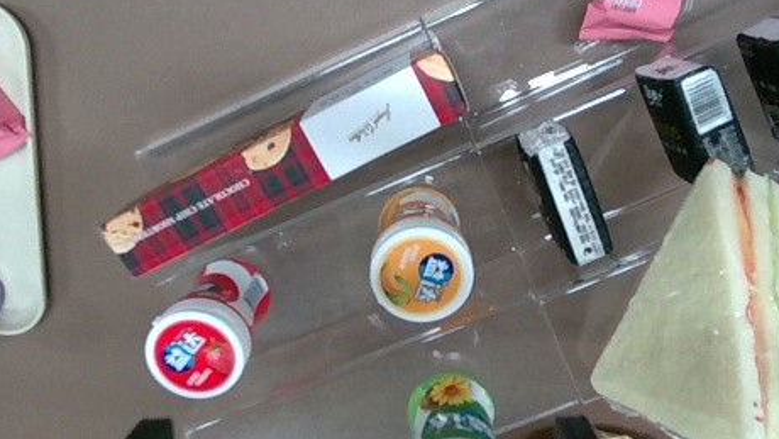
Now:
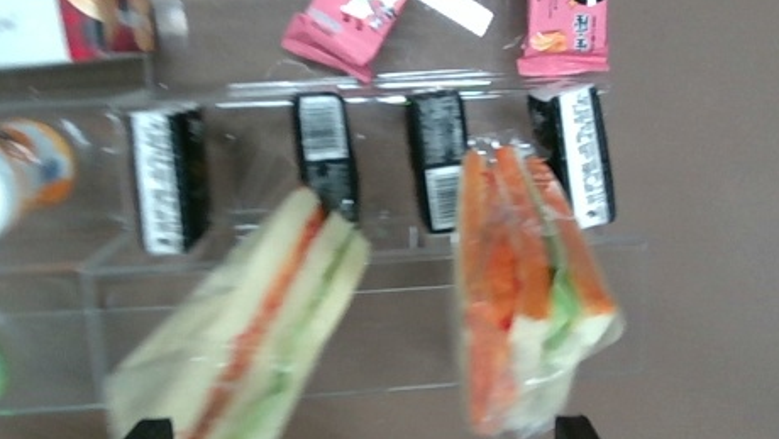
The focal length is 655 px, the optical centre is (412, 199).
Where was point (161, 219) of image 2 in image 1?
[583, 232]
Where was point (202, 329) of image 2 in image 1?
[707, 312]
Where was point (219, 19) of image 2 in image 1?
[493, 35]
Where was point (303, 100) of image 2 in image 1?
[682, 83]
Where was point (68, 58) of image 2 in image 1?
[438, 123]
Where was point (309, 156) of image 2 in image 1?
[700, 130]
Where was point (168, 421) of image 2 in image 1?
on the gripper
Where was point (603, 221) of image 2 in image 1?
out of view
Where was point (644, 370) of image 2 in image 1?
out of view
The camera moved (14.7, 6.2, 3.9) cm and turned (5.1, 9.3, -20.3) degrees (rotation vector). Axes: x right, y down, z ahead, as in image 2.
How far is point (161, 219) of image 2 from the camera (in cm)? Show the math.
Same point in image 1: (583, 232)
Lens distortion: small
With the camera's turn undone = (583, 232) rotated by (-5.1, -9.3, 20.3) degrees = (445, 326)
Parallax in x = 445 - 161 = 284 px
Pixels from centre = 445 - 412 = 33 px
Depth = (focal length × move right - pixels from centre × move ahead) / parallax = (655 × 14.7 - 33 × 3.9) / 284 = (9628.5 - 128.7) / 284 = 9499.8 / 284 = 33.4 cm
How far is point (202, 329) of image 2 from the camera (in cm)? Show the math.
Same point in image 1: (707, 312)
Lens distortion: small
With the camera's turn undone = (707, 312) rotated by (-5.1, -9.3, 20.3) degrees = (530, 440)
Parallax in x = 530 - 202 = 328 px
Pixels from centre = 530 - 412 = 118 px
Depth = (focal length × move right - pixels from centre × move ahead) / parallax = (655 × 14.7 - 118 × 3.9) / 328 = (9628.5 - 460.2) / 328 = 9168.3 / 328 = 28.0 cm
